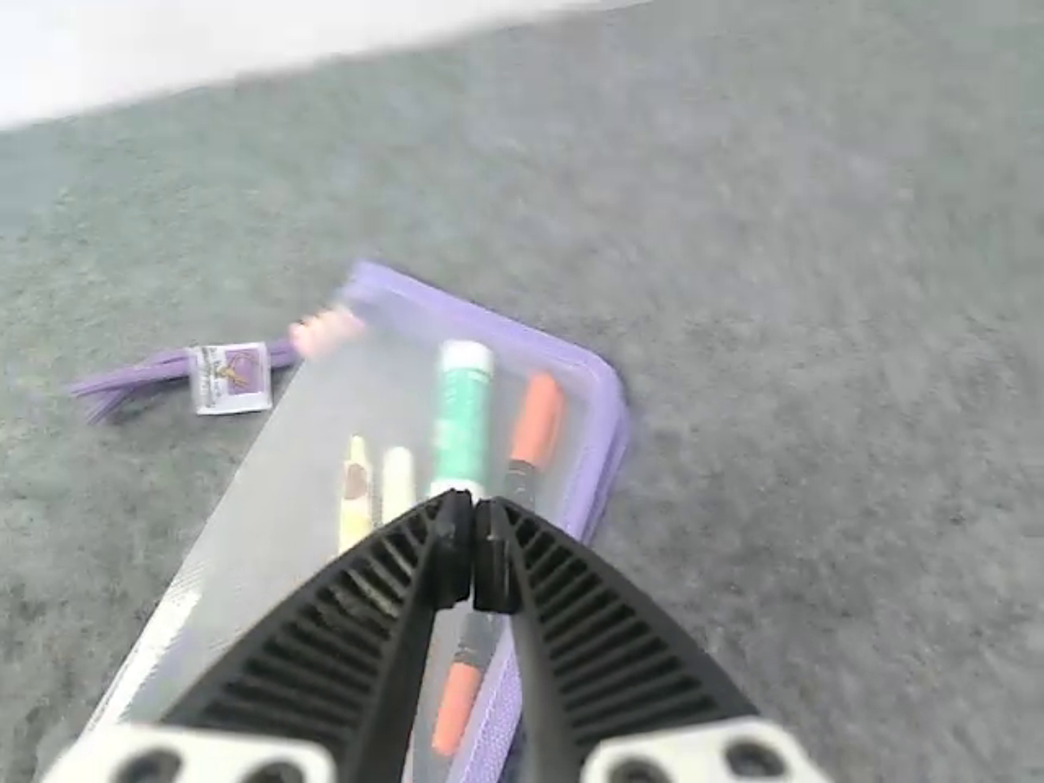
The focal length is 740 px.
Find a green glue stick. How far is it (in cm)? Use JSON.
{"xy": [465, 362], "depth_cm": 30.3}
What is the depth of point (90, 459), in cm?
31.6
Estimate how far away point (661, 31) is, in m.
0.412
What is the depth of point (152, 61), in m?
0.431
